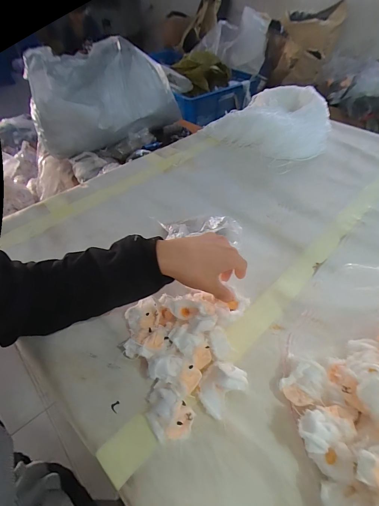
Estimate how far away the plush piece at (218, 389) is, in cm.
35.6
